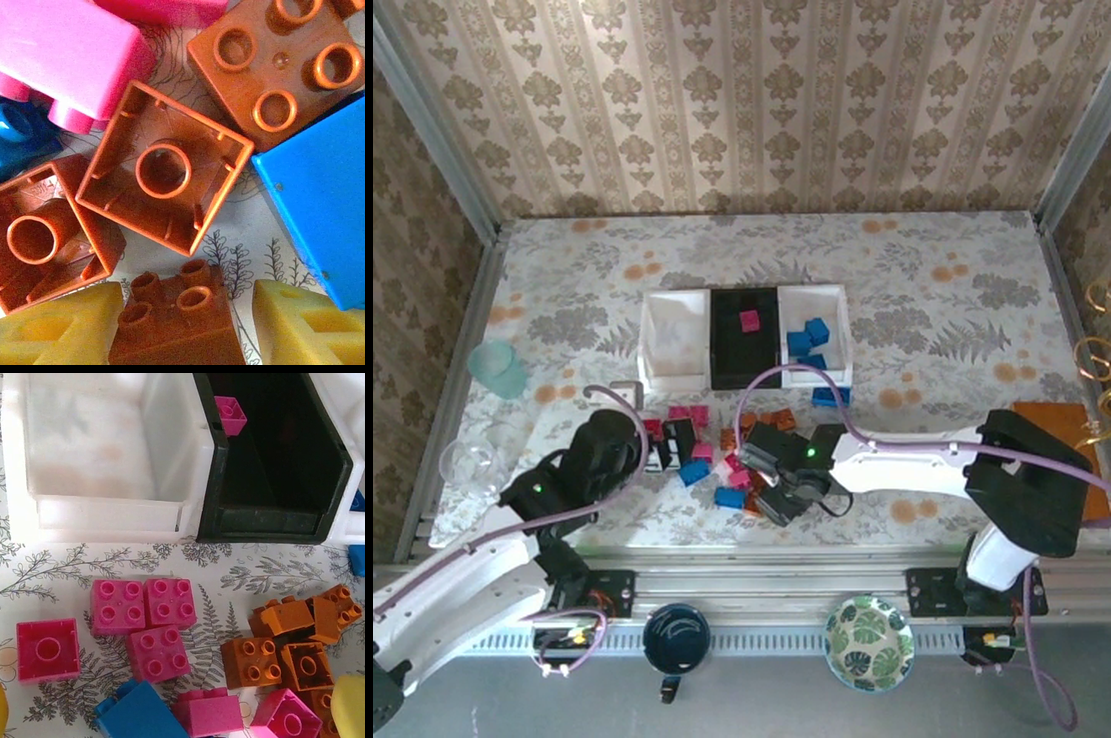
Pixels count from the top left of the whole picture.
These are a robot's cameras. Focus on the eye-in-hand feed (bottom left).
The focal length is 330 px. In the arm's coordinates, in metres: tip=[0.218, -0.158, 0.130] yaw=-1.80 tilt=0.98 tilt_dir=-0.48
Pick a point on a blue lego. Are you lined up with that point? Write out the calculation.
Blue lego: at (143, 722)
Going straight down, the gripper lands at: (111, 718)
Gap right in the image ≈ 0.017 m
Gap up in the image ≈ -0.002 m
Image right, in the arm's axes = (cos(yaw), sin(yaw)) = (cos(-1.80), sin(-1.80)) = (-0.227, -0.974)
Image up, in the arm's axes = (-sin(yaw), cos(yaw)) = (0.974, -0.227)
Move = gap right × image right + gap up × image up = 0.017 × (-0.227, -0.974) + (-0.002) × (0.974, -0.227) = (-0.006, -0.016) m
Goal = tip + move = (0.218, -0.158) + (-0.006, -0.016) = (0.212, -0.174) m
Distance to move = √((-0.006)² + (-0.016)²) = 0.017 m
Lined up (within 0.02 m)? 0.017 < 0.02, so yes
